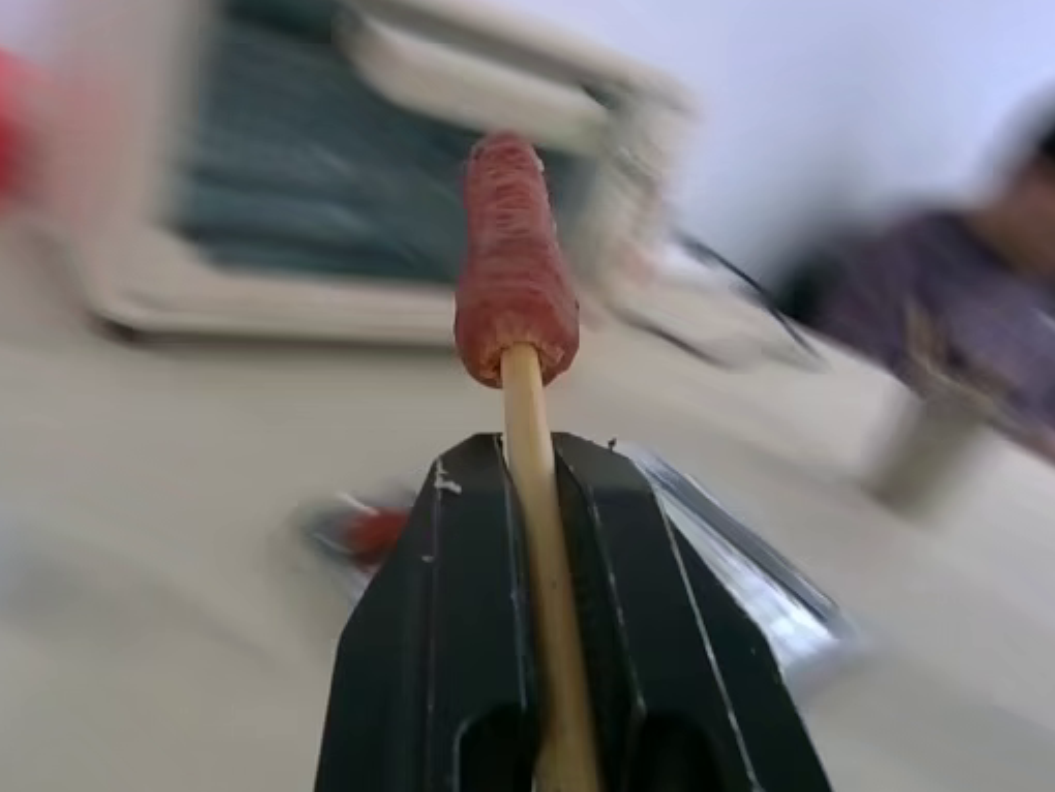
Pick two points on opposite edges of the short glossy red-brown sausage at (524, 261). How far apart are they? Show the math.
Real size: about 1.6 cm
Opposite edges: (464, 261), (565, 261)
Size in pixels = 565 - 464 = 101 px
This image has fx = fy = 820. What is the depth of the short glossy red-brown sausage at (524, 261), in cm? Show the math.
Depth = focal length * real size / size in pixels = 820 * 1.6 / 101 = 13.0 cm
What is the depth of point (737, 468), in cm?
48.2
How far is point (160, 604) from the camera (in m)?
0.24
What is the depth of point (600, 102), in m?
0.47
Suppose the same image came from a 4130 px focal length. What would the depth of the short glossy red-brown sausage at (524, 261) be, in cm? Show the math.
Depth = focal length * real size / size in pixels = 4130 * 1.6 / 101 = 65.4 cm
